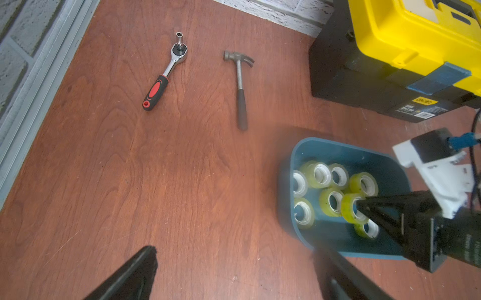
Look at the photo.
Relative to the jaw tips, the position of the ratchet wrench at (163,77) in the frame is higher.
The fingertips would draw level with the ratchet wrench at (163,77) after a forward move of 26.5 cm.
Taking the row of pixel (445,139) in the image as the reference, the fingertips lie below it.
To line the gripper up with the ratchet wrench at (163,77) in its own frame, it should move 13.2 cm to the left and 6.6 cm up.
